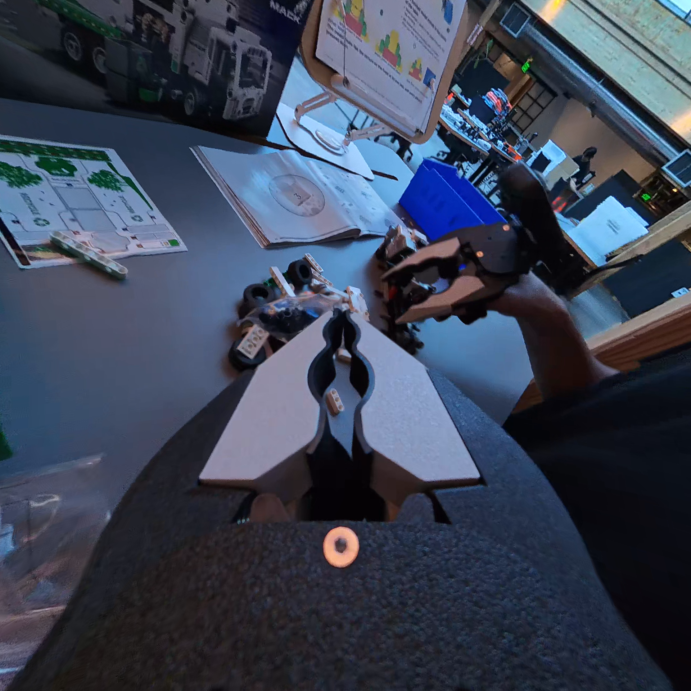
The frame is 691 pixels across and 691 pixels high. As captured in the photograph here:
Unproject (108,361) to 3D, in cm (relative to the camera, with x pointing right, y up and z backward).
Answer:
(-16.5, -1.1, -20.2)

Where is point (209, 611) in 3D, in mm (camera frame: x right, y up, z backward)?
(-20, -39, -43)

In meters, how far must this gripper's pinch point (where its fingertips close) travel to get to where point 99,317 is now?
0.191

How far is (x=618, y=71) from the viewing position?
4923mm

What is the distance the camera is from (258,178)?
0.419 m

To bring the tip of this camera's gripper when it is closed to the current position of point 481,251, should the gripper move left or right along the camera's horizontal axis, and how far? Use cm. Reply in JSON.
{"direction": "right", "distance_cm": 15.1}

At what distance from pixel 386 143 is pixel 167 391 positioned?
4.290 meters

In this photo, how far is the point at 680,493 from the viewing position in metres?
0.211

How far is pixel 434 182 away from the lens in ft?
2.025

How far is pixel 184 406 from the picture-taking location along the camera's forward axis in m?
0.213

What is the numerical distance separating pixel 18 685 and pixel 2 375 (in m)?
0.206

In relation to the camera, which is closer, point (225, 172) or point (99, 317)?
point (99, 317)

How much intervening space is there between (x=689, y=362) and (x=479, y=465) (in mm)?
376

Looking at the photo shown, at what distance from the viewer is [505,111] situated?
15.570 feet

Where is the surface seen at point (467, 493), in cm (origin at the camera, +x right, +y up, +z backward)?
(2.6, -3.2, -6.2)

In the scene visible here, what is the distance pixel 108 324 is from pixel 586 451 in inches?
17.20

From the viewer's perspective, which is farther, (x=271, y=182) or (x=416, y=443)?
(x=271, y=182)

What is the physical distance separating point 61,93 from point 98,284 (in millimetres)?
236

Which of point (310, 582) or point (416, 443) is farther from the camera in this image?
point (416, 443)

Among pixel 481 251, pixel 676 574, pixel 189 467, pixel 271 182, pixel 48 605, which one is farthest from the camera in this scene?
pixel 271 182

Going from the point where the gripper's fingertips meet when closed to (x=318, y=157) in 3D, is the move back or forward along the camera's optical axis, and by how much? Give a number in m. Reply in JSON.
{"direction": "forward", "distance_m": 0.425}

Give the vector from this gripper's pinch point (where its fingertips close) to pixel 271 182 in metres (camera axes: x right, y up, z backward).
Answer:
(-0.109, 0.226, -0.276)

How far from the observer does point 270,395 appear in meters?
0.086

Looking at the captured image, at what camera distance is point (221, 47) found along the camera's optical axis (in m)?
0.354

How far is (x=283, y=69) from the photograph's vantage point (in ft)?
1.408

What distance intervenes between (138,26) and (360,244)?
0.338m

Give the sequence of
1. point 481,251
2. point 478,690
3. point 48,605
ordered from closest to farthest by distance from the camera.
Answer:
point 478,690 → point 48,605 → point 481,251
